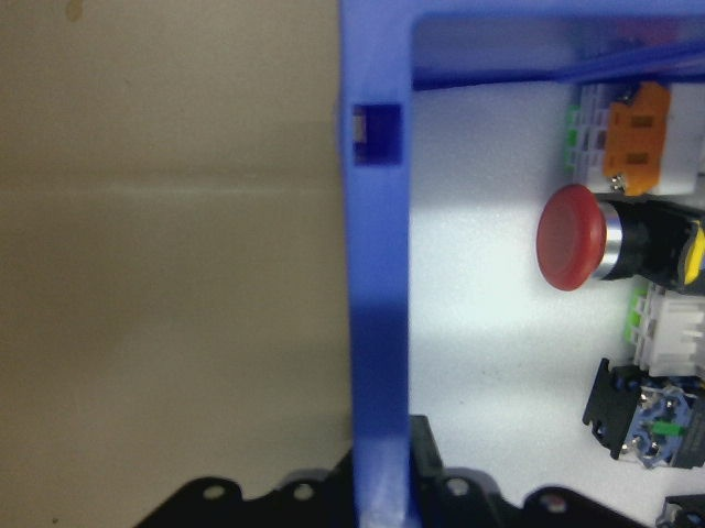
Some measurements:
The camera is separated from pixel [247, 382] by 261 mm.
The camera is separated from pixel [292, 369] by 260 mm.
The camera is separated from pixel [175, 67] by 226 mm.
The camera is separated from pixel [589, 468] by 247 mm.
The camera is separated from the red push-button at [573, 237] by 189 mm.
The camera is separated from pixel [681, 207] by 185 mm.
